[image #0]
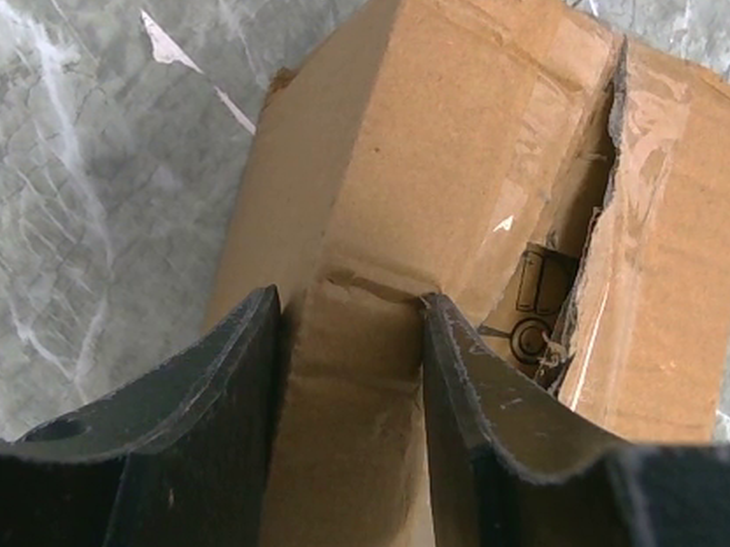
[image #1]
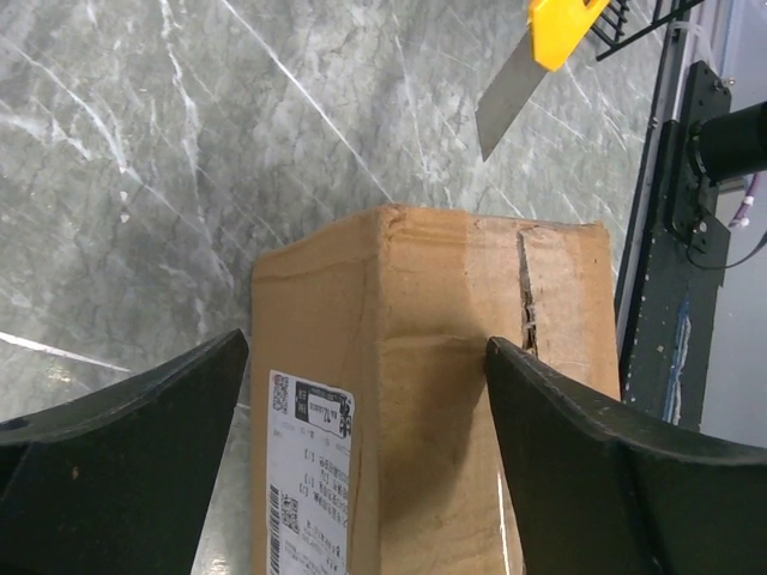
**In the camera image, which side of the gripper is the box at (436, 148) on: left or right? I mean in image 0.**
Right.

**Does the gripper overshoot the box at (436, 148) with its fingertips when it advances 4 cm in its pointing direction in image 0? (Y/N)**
Y.

